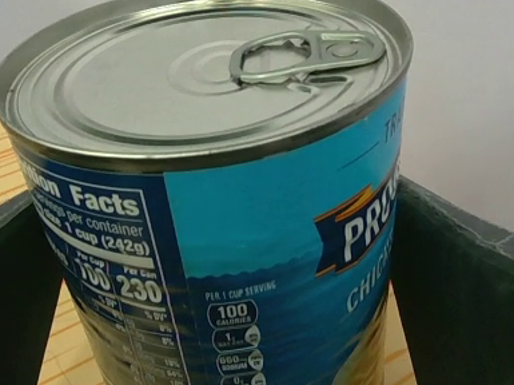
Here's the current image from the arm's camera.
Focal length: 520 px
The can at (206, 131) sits 3 in from the gripper's fingertips.
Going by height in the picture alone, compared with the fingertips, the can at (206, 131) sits higher.
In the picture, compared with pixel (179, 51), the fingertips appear lower.
